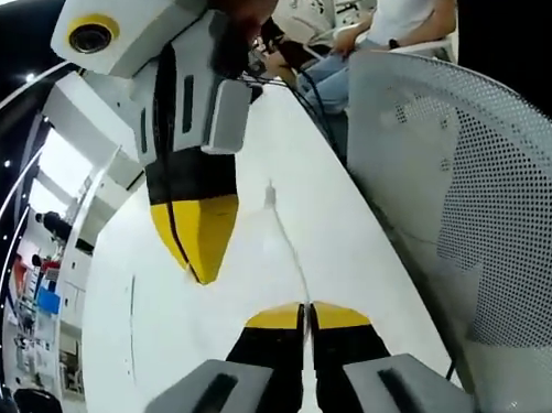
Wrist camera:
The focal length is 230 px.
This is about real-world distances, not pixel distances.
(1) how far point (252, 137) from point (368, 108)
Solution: about 33.2 cm
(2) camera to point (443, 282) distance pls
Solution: about 18.7 cm
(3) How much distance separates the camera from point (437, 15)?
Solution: about 45.2 cm
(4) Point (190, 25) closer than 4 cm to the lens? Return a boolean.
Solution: false
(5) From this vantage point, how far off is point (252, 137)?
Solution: about 52.4 cm
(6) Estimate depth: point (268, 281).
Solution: about 30.1 cm
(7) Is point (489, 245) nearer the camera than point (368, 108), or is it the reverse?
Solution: point (489, 245)
